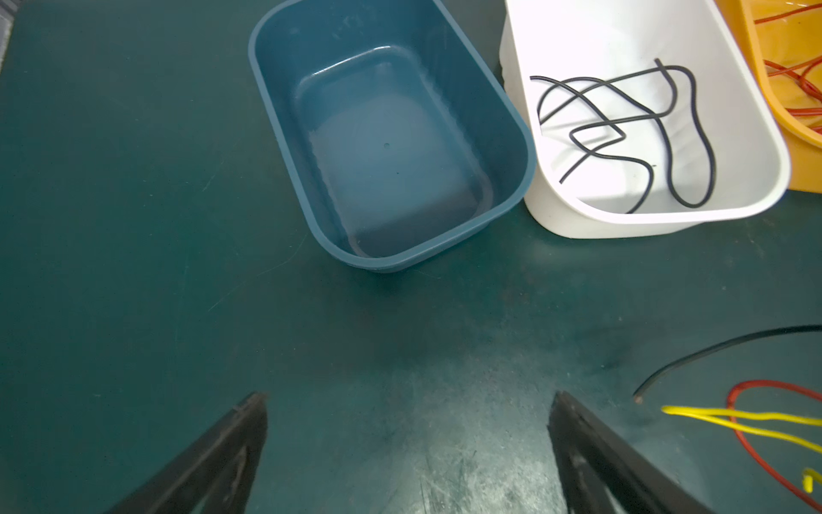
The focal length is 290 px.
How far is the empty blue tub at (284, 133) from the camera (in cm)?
21.3
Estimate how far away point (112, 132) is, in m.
0.301
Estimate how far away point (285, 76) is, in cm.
27.8
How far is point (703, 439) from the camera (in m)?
0.200
